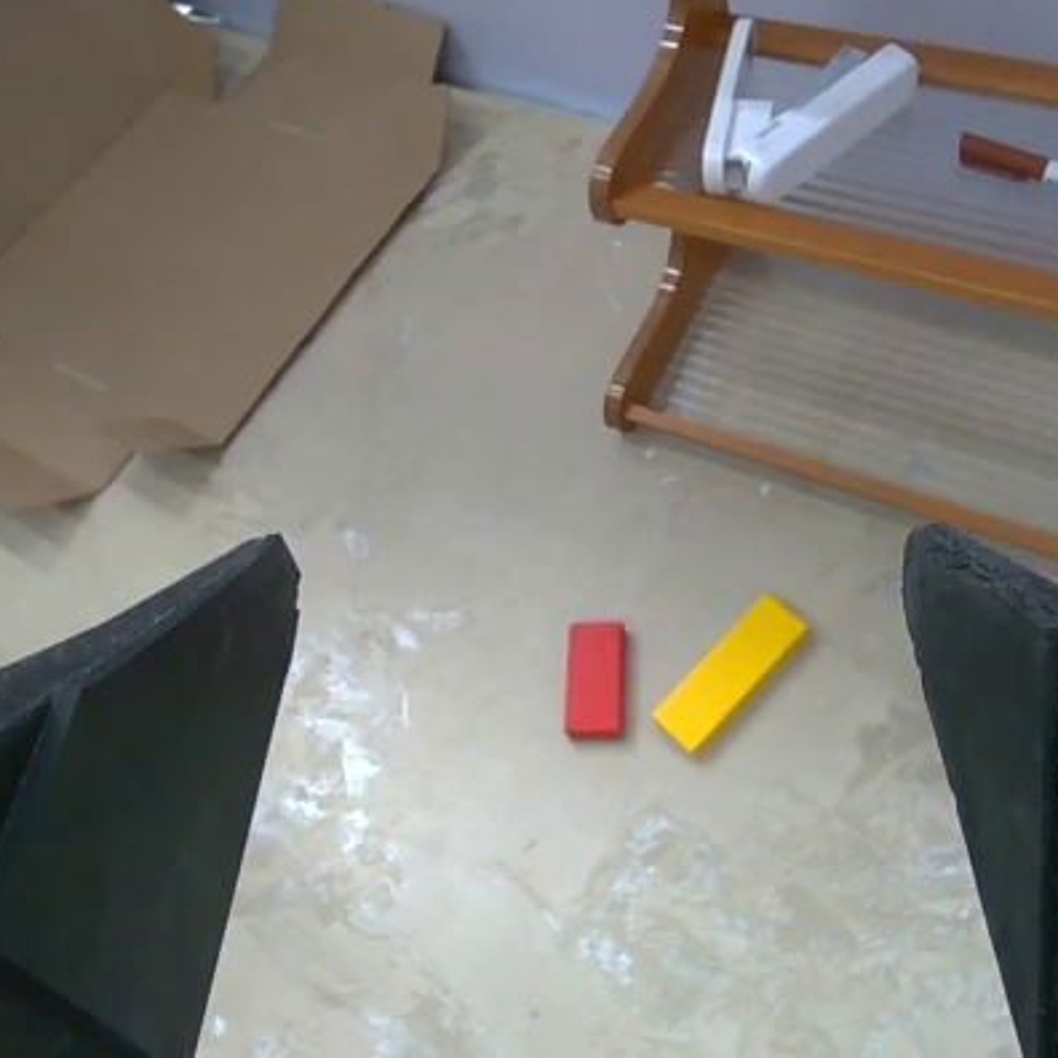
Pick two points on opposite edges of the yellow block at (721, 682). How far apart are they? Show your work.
True size ≈ 8.8 cm
Edge pixels: (671, 736), (789, 609)
Apparent size = √((789 − 671)² + (736 − 609)²) = 173 px
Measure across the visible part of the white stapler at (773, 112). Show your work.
True size ≈ 7.4 cm
Edge pixels: (714, 101), (869, 132)
Apparent size = √((869 − 714)² + (132 − 101)²) = 158 px
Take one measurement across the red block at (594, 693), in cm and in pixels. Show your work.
True size ≈ 5.9 cm
Edge pixels: (593, 739), (598, 624)
Apparent size = √((598 − 593)² + (739 − 624)²) = 115 px
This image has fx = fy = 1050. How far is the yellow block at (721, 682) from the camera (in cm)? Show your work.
Depth = focal length × true size / apparent size = 1050 × 8.8 / 173 = 53.4 cm
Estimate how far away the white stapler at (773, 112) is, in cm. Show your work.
Depth = focal length × true size / apparent size = 1050 × 7.4 / 158 = 49.2 cm
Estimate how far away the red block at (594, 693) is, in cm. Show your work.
Depth = focal length × true size / apparent size = 1050 × 5.9 / 115 = 53.9 cm
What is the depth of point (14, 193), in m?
0.821
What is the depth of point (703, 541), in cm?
58.0
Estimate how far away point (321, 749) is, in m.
0.559
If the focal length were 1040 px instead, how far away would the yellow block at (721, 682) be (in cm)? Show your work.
Depth = focal length × true size / apparent size = 1040 × 8.8 / 173 = 52.9 cm
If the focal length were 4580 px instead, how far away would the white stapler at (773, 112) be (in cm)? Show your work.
Depth = focal length × true size / apparent size = 4580 × 7.4 / 158 = 214.5 cm
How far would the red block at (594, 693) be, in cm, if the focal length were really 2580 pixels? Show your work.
Depth = focal length × true size / apparent size = 2580 × 5.9 / 115 = 132.4 cm
